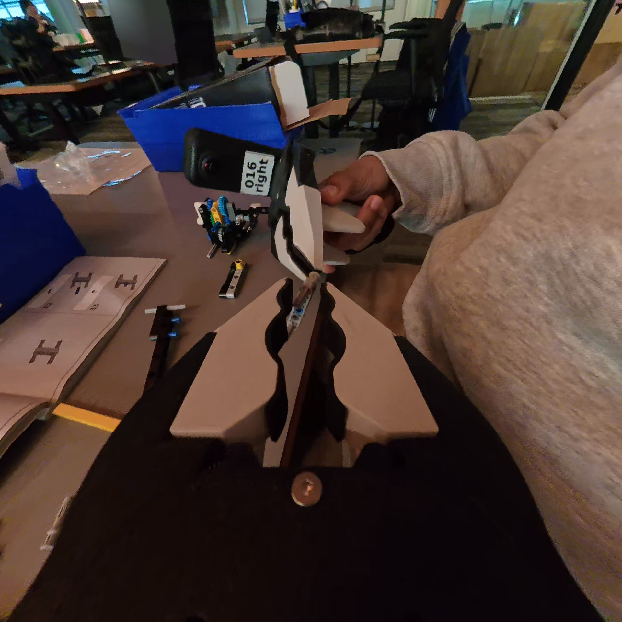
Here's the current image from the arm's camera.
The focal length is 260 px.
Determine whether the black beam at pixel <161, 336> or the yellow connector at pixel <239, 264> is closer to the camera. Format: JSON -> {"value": "black beam"}
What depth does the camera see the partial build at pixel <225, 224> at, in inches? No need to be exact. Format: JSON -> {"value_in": 13}
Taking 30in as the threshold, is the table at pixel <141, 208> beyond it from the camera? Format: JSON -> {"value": false}
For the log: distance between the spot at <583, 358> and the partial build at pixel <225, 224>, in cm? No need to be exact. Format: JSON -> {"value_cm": 33}
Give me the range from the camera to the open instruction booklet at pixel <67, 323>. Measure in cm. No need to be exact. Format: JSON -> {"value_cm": 26}
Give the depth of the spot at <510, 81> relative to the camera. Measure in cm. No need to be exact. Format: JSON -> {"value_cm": 323}
